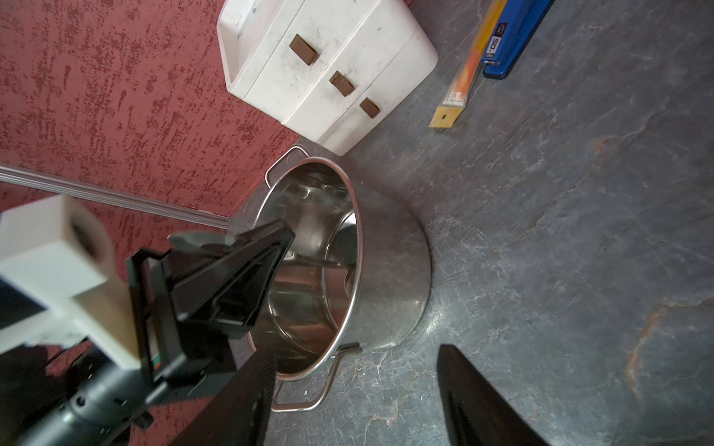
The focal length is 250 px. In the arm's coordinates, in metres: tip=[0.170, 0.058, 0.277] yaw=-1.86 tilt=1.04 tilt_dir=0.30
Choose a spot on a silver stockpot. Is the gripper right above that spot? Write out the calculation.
Silver stockpot: at (386, 271)
Spot straight below the gripper: (521, 332)
Offset right in the image ≈ -0.092 m
Offset up in the image ≈ 0.058 m
Image right, in the arm's axes = (cos(yaw), sin(yaw)) = (cos(-1.86), sin(-1.86)) = (-0.285, -0.958)
Image up, in the arm's axes = (-sin(yaw), cos(yaw)) = (0.958, -0.285)
Move = offset right · image right + offset up · image up = -0.092 · (-0.285, -0.958) + 0.058 · (0.958, -0.285) = (0.082, 0.072) m
Target = tip + move = (0.170, 0.058) + (0.082, 0.072) = (0.252, 0.130) m
Length of the move = √(0.082² + 0.072²) = 0.109 m
Lined up (within 0.02 m)? 0.109 ≥ 0.02, so no
